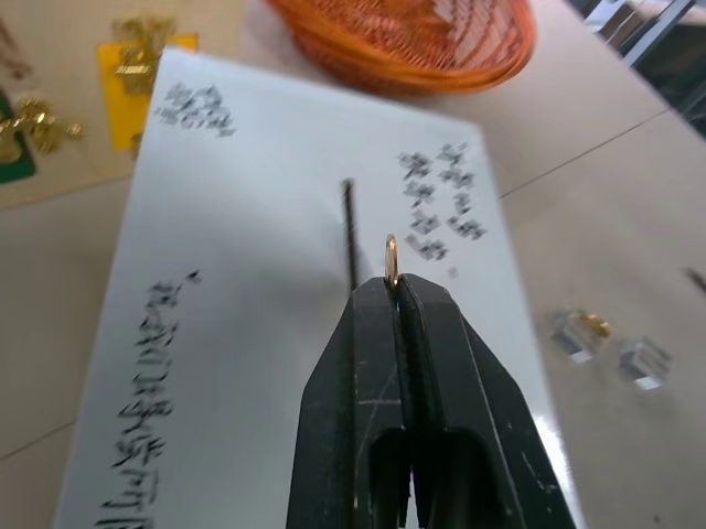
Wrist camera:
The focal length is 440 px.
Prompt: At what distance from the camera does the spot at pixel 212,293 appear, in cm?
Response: approx. 10.2 centimetres

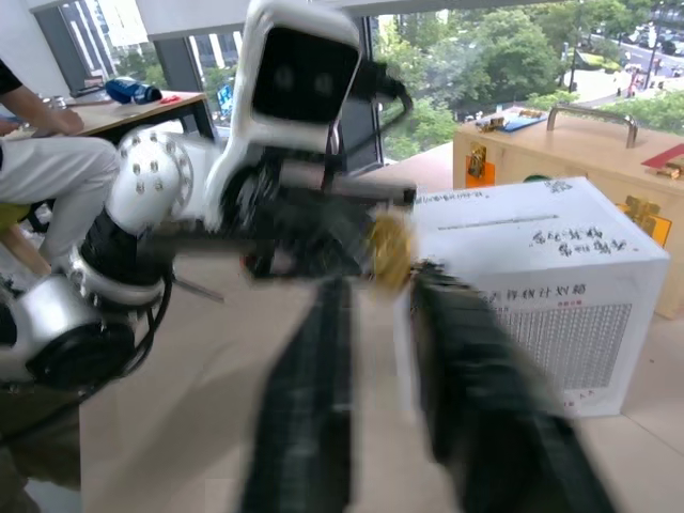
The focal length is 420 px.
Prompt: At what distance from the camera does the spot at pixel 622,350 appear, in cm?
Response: approx. 28.0 centimetres

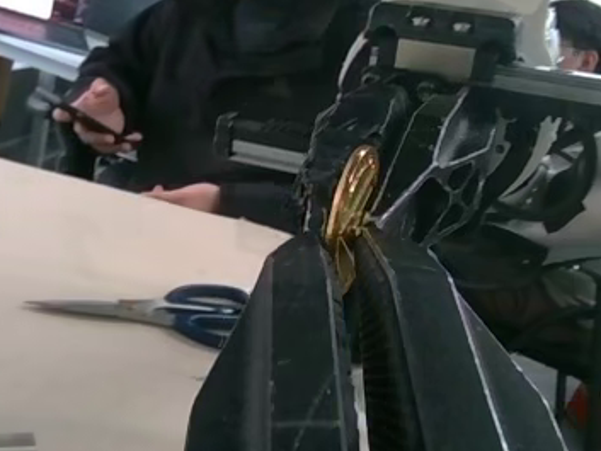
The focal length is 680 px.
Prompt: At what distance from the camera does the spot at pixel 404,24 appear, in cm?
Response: approx. 17.2 centimetres

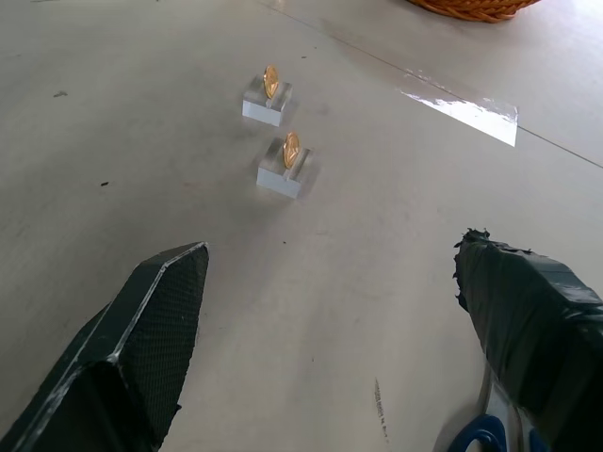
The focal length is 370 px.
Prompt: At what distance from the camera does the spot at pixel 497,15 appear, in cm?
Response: approx. 42.2 centimetres

